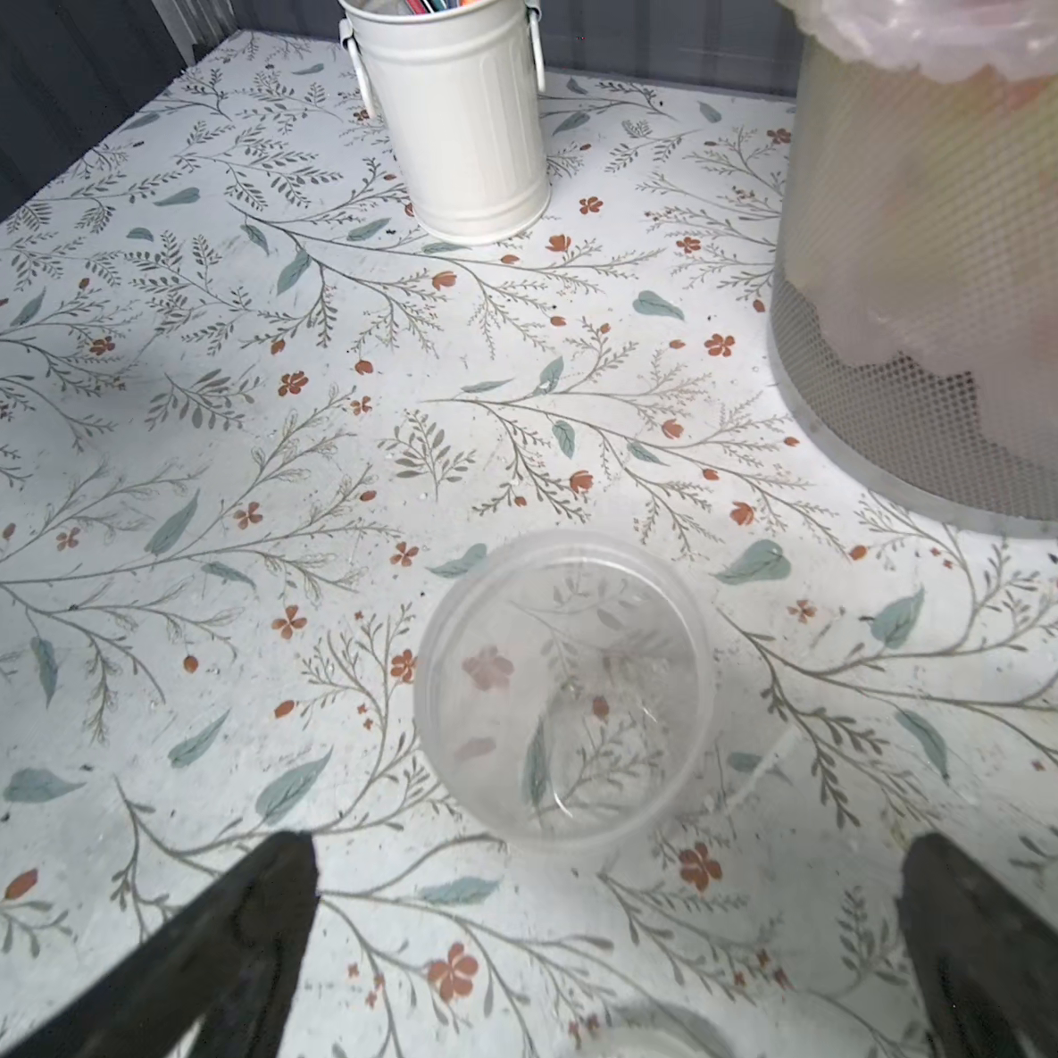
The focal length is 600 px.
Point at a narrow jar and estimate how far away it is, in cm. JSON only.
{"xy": [566, 690], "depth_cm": 24.3}
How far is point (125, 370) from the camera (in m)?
0.347
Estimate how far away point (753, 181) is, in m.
0.404
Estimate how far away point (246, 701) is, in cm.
24.8
